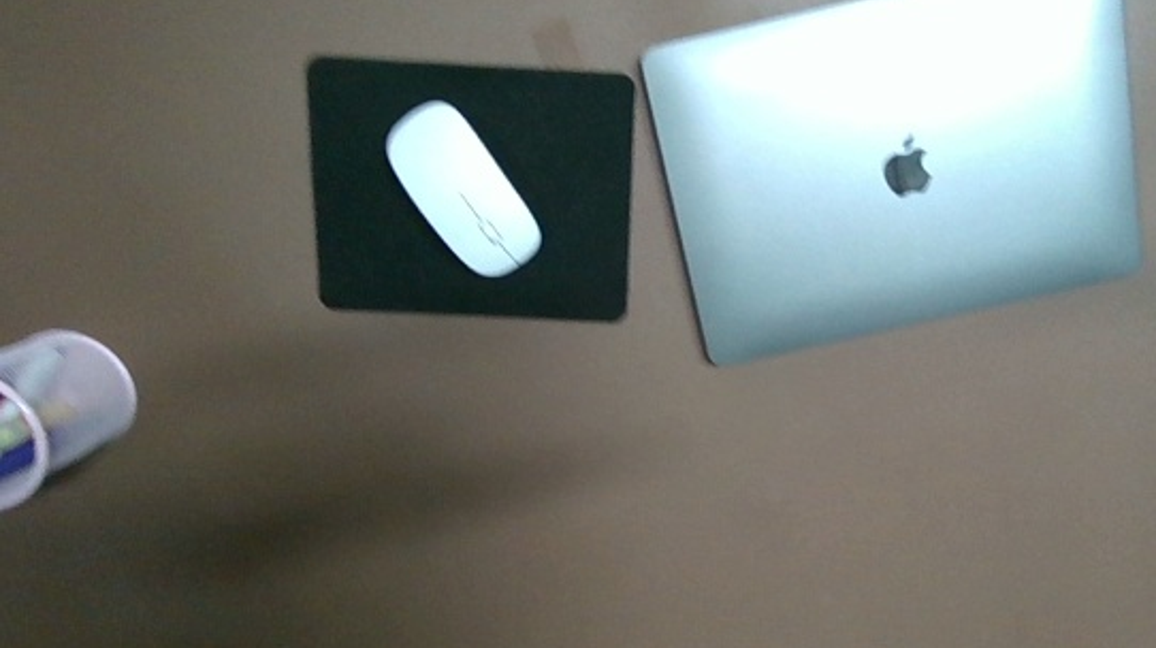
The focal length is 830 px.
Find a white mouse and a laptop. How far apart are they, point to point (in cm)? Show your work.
White mouse: pixel (453, 180), depth ~ 51.2 cm
Laptop: pixel (888, 160), depth ~ 53.3 cm
Difference in the image plane ~ 27.6 cm
Depth difference = 53.3 - 51.2 = 2.1 cm
Straight-line distance = sqrt(difference in the image plane**2 + depth difference**2) = sqrt(27.6**2 + 2.1**2) = 27.7 cm
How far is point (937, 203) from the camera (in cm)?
54.2
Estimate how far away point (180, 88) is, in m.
0.51
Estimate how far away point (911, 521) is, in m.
0.61
